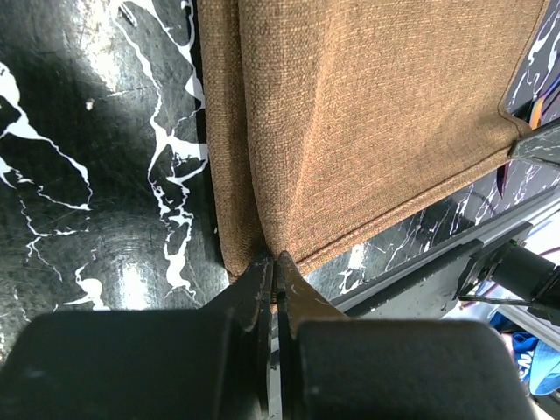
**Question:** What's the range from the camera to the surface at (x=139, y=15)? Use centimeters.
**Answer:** 9.4 cm

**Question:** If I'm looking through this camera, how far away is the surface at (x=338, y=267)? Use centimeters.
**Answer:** 23.4 cm

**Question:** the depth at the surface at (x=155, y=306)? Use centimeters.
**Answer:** 15.0 cm

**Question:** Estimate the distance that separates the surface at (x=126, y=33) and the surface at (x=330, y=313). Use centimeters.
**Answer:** 9.4 cm

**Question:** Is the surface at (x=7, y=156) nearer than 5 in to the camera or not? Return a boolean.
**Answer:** True

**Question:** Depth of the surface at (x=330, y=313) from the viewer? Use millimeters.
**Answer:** 83 mm

